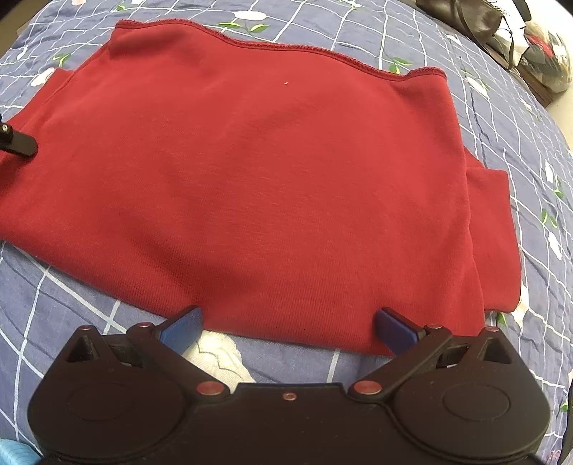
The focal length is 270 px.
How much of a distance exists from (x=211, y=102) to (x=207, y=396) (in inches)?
7.28

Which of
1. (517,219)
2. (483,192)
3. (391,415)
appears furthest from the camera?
(517,219)

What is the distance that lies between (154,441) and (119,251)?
127 millimetres

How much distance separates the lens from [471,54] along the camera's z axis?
14.93 inches

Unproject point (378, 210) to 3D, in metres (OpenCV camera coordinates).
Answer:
(0.055, -0.023, 0.160)

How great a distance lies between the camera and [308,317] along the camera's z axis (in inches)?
5.47

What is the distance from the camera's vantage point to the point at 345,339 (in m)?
0.14

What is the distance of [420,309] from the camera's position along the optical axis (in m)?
0.15

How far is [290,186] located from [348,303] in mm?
74

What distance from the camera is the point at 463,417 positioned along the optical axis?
0.130 feet

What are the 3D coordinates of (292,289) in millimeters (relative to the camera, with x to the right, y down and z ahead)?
(1, 22, 139)

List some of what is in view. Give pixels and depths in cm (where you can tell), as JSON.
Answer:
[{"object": "dark bag", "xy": [476, 18]}, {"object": "red garment", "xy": [250, 171], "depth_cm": 15.5}]

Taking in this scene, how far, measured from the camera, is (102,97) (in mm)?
158

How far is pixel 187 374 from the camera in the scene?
6.1cm

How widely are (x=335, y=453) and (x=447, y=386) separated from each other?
0.108 ft

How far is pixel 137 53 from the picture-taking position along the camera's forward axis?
174 millimetres

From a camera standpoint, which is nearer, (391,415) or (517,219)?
(391,415)

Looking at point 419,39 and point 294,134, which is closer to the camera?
point 294,134
